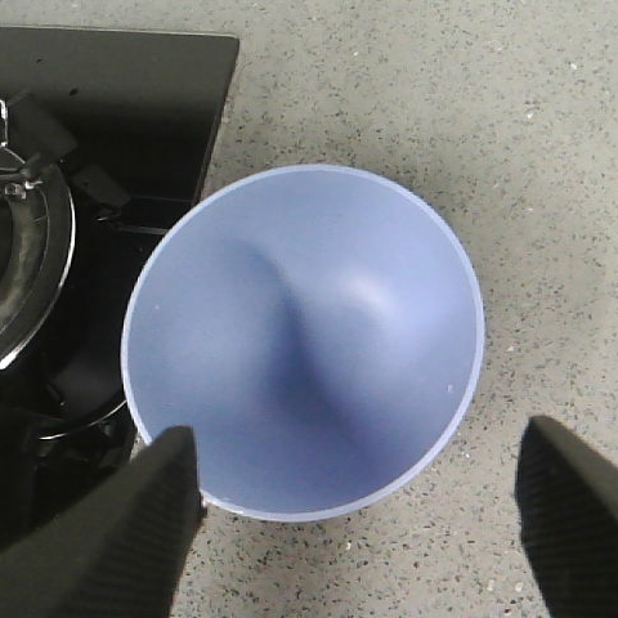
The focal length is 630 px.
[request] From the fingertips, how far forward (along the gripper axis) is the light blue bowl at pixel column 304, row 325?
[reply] approx. 19.8 centimetres
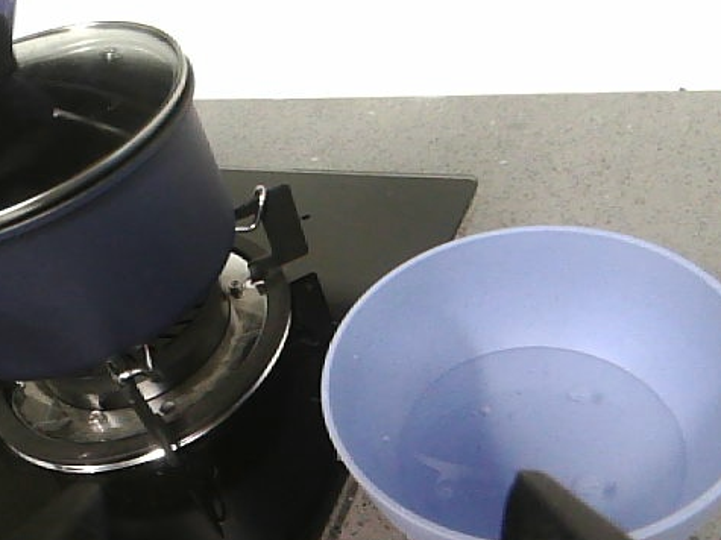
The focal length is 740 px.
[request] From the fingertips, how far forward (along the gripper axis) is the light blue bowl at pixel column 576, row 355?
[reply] approx. 19.8 centimetres
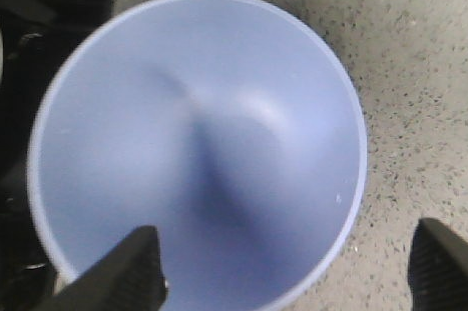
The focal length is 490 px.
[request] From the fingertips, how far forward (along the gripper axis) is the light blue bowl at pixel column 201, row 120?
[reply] approx. 16.3 centimetres
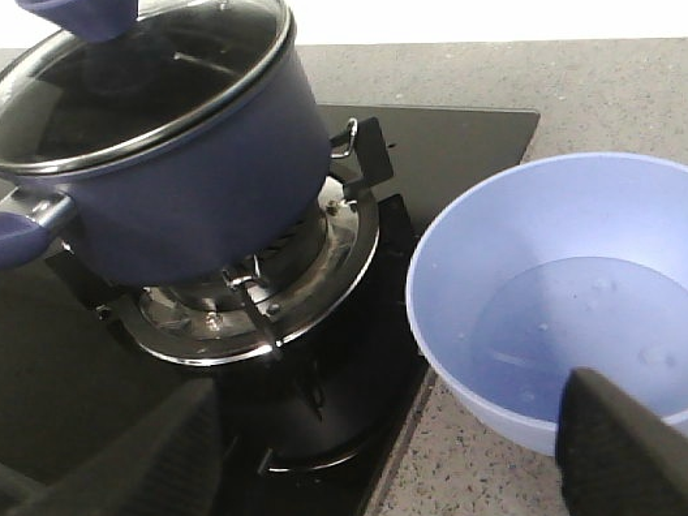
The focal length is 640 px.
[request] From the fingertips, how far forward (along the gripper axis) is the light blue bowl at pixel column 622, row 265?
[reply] approx. 19.8 centimetres
